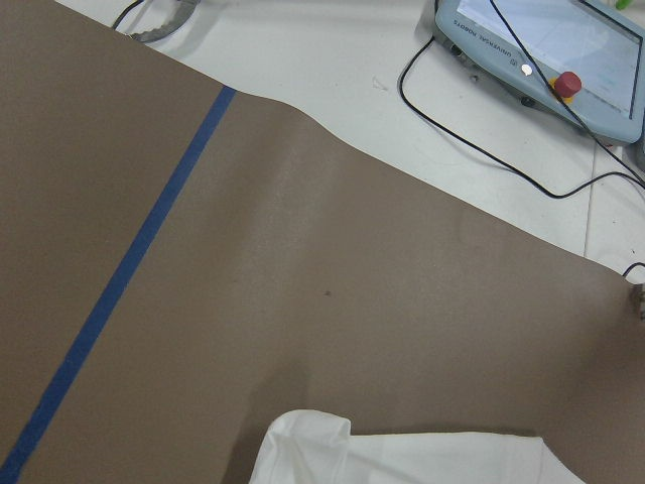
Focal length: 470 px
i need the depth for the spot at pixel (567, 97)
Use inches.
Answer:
Maybe 21.8 in.
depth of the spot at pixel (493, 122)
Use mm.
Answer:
It's 558 mm away.
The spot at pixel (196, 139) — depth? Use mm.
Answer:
It's 320 mm away.
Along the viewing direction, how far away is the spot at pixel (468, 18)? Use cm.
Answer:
Looks like 55.9 cm.
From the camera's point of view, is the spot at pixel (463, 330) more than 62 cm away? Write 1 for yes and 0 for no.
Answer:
0
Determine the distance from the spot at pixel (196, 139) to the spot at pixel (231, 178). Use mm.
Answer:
They're about 37 mm apart.
